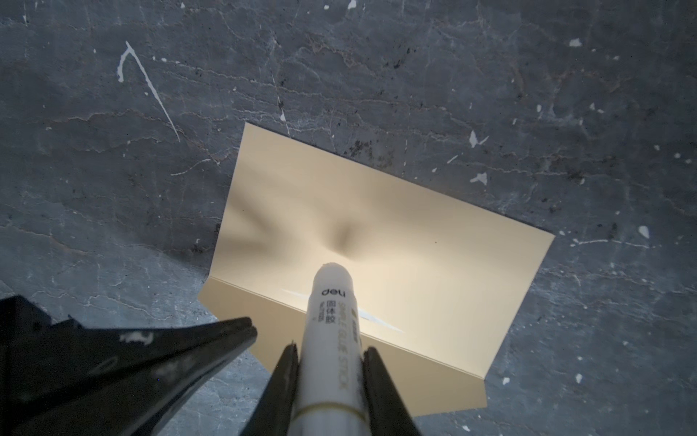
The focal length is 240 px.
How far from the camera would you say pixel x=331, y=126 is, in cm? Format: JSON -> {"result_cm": 16.5}
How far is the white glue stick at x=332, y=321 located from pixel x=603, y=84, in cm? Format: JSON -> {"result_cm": 20.9}
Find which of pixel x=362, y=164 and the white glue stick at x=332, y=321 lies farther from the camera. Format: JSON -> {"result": "pixel x=362, y=164"}
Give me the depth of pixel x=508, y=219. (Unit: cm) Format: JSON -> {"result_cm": 16.4}
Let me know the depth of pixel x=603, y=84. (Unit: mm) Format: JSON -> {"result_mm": 150}
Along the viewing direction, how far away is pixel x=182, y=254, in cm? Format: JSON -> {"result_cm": 18.6}
